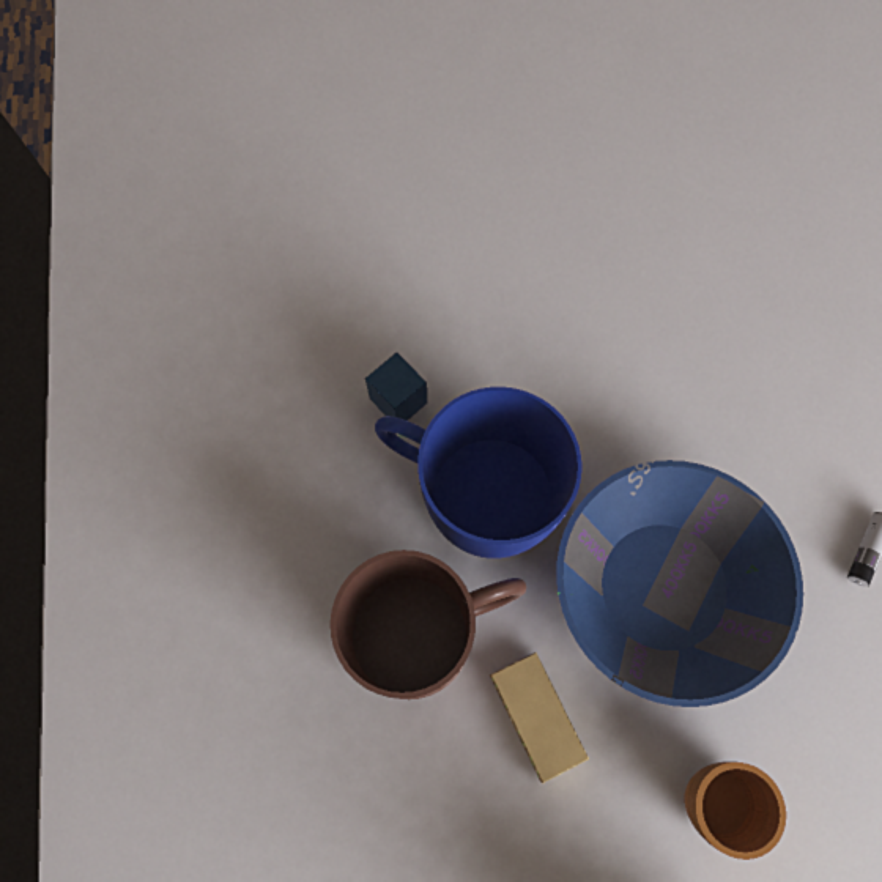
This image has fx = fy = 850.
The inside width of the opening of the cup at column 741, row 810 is 0.044 meters.
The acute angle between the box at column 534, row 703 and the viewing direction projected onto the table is 25 deg.
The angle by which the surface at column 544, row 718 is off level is 0 deg.
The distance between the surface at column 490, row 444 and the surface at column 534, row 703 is 0.175 meters.
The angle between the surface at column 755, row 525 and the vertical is 39 deg.
